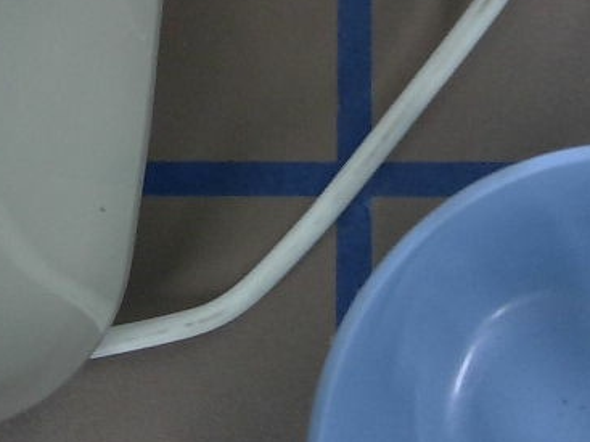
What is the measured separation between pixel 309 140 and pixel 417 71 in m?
0.037

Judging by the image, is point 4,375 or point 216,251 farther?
point 216,251

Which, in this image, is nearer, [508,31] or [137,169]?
[137,169]

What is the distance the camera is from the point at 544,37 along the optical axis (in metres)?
0.211

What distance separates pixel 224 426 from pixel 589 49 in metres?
0.149

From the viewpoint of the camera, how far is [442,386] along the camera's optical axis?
7.69 inches

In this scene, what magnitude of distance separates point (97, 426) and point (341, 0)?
0.140 metres

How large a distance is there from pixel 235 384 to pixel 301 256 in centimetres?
4.1

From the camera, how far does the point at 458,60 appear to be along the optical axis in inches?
7.71

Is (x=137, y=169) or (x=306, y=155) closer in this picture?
(x=137, y=169)

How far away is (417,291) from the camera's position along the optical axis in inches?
6.86

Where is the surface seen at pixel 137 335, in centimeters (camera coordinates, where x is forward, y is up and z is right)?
(20.5, -3.0, -4.2)

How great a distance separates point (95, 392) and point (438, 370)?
0.095 meters

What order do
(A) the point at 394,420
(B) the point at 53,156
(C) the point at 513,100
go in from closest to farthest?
1. (B) the point at 53,156
2. (A) the point at 394,420
3. (C) the point at 513,100

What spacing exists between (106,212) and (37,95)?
0.046 meters

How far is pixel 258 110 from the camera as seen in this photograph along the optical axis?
217mm

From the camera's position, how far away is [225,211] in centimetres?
21.6

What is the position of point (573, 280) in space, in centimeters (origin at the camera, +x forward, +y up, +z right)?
(19.1, -1.5, 7.2)

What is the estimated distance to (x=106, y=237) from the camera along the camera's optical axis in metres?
0.174

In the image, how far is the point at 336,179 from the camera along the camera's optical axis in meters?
0.202

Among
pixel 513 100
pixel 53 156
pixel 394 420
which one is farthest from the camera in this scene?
pixel 513 100

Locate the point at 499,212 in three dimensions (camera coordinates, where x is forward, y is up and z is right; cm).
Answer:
(16.4, 0.2, 4.5)

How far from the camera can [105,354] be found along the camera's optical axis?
20.8 cm
